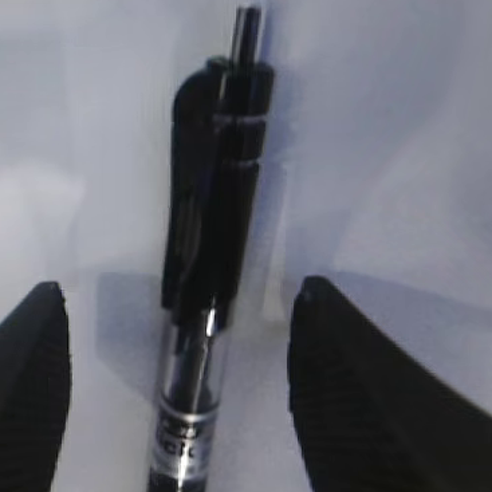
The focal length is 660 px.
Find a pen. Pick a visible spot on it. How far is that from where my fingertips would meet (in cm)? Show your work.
Where the fingertips would meet: pixel (173, 298), depth ≈ 12.1 cm
Pen: pixel (224, 102), depth ≈ 10.5 cm
Ahead = object depth − fingertip depth = 10.5 − 12.1 = -1.6 cm
Right of the fingertips ≈ 0.8 cm
Down from the fingertips ≈ -3.5 cm
Straight-line distance = √(ahead² + right² + down²) = √((-1.6)² + 0.8² + (-3.5)²) = 3.9 cm
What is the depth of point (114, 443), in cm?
14.1
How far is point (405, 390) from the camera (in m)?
0.081
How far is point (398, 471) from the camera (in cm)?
6.9
